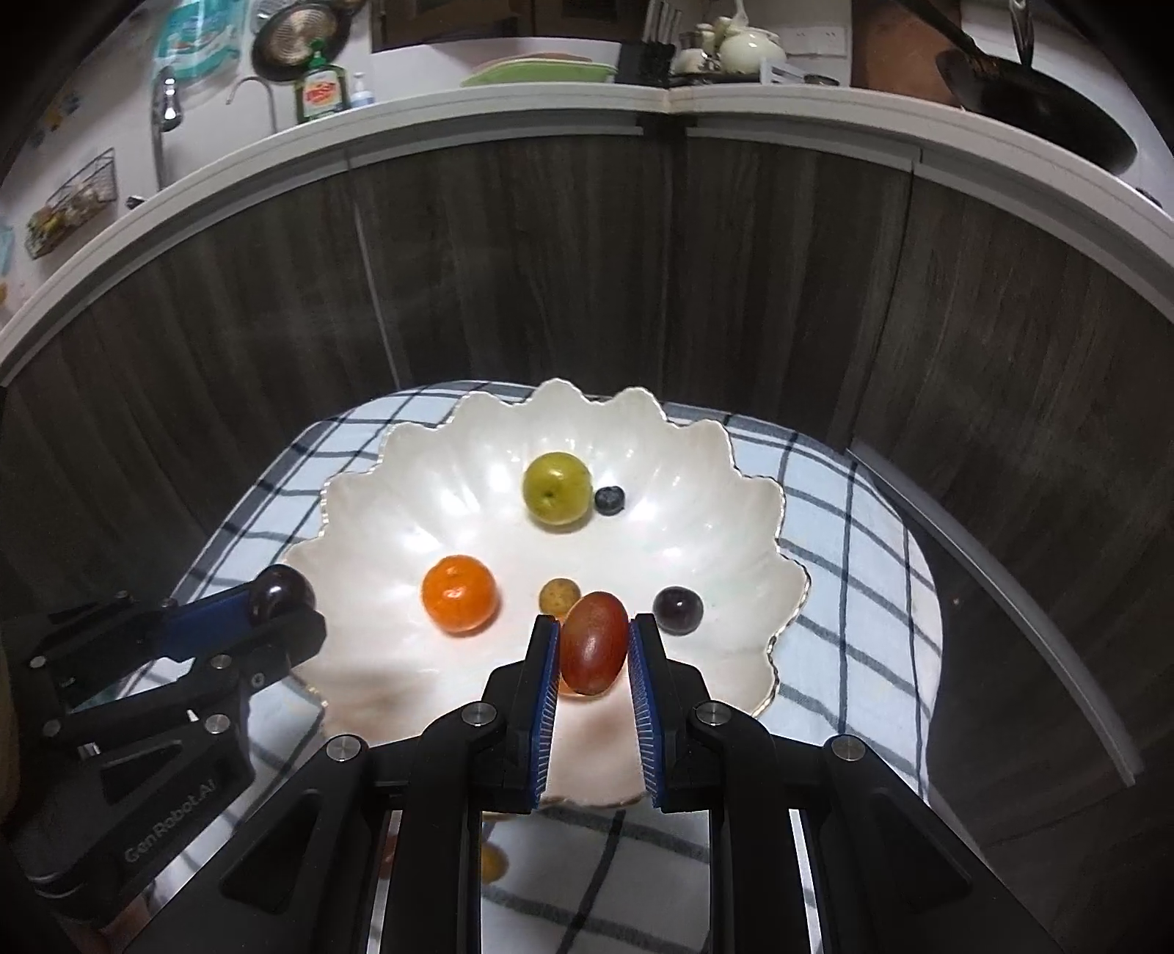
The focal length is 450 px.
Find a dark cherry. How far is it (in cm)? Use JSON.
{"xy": [679, 610], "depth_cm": 23.8}
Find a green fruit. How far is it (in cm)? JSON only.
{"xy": [556, 485], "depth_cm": 28.7}
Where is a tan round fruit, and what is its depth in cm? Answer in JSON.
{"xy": [560, 594], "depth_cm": 24.4}
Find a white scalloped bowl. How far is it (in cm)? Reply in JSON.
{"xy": [698, 525], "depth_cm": 28.4}
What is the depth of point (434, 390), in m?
0.462
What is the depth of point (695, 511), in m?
0.288
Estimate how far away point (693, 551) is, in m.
0.282
